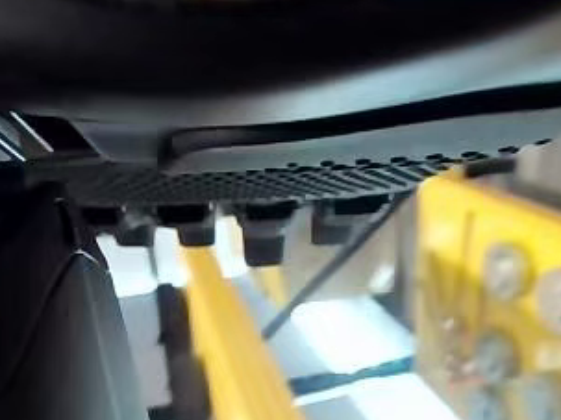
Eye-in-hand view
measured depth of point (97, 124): 6.6 cm
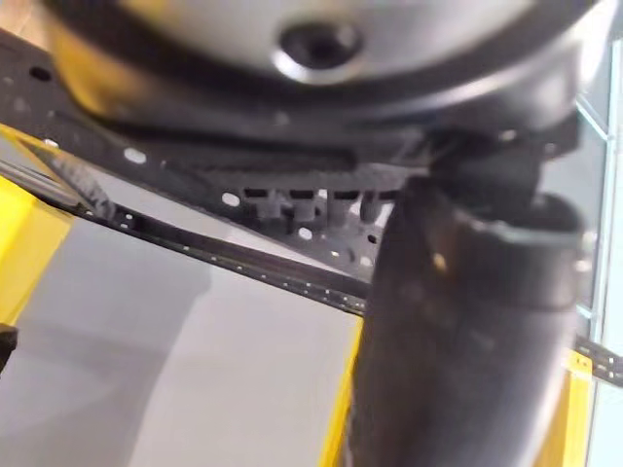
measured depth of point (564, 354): 5.2 cm
